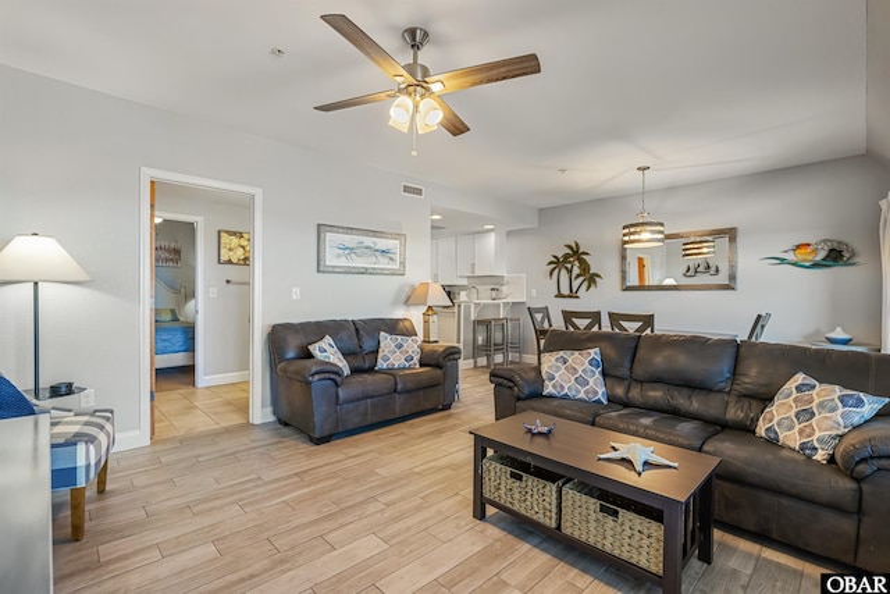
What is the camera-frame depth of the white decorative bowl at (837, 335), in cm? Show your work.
Opposite edges: (824, 337), (852, 337)
True span across the line of sight ≈ 28.1 cm
Span in pixels = 852 − 824 = 28 px
Focal length ≈ 420 px
Distance from the camera = focal length × true span ÷ span in pixels = 420 × 28.1 ÷ 28 = 421.5 cm
